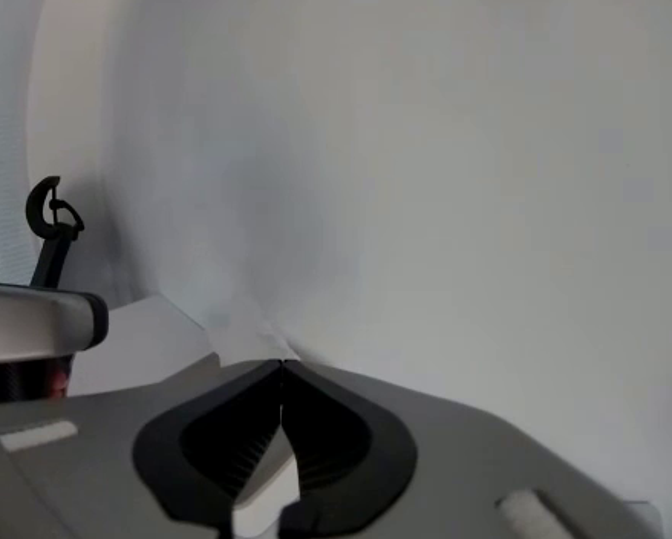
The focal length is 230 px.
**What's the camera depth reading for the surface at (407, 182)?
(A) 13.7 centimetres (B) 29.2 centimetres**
(A) 13.7 centimetres

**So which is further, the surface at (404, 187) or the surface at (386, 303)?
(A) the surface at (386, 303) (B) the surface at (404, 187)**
(A) the surface at (386, 303)

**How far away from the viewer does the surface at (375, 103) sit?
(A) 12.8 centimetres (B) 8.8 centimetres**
(A) 12.8 centimetres

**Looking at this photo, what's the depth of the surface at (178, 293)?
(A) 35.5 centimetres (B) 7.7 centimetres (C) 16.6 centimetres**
(A) 35.5 centimetres

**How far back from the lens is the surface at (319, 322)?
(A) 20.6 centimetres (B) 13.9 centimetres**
(A) 20.6 centimetres

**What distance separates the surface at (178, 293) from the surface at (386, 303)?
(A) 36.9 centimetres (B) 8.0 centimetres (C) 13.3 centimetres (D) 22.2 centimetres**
(A) 36.9 centimetres

